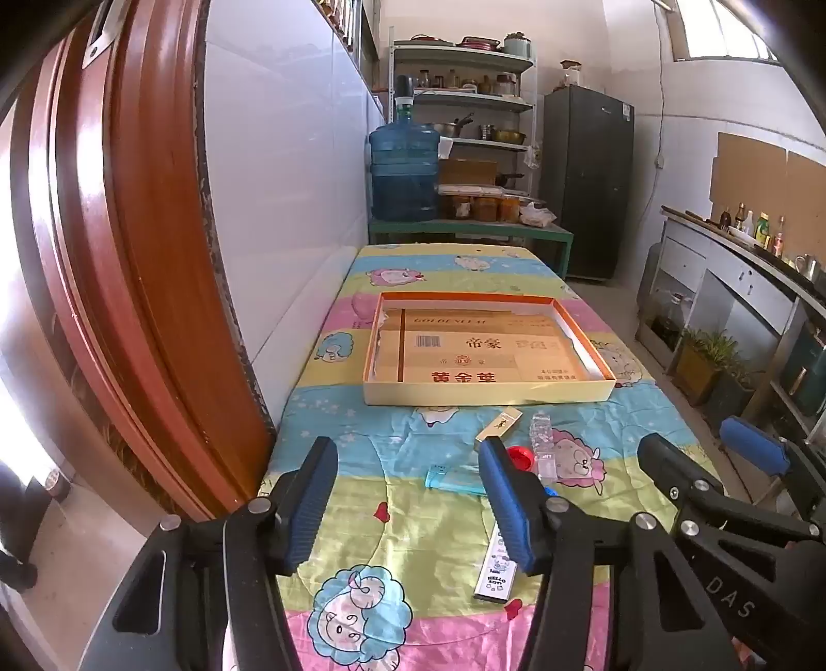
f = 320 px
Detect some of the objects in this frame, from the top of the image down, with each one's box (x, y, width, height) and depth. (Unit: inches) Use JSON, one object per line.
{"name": "blue water jug", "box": [369, 75, 71, 146], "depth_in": 39.0}
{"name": "black metal cabinet", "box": [539, 86, 95, 194], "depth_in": 58.3}
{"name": "metal pot", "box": [431, 113, 42, 25], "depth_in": 68.1}
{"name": "metal pot", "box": [494, 130, 32, 15], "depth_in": 66.4}
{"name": "shallow cardboard box", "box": [438, 158, 59, 28], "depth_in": 43.4}
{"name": "beige small box", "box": [363, 292, 253, 114], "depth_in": 16.6}
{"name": "shallow cardboard box", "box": [362, 292, 254, 114], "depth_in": 12.9}
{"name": "beige small box", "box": [474, 407, 48, 41], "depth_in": 11.8}
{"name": "white rectangular box", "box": [474, 523, 43, 80], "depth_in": 7.1}

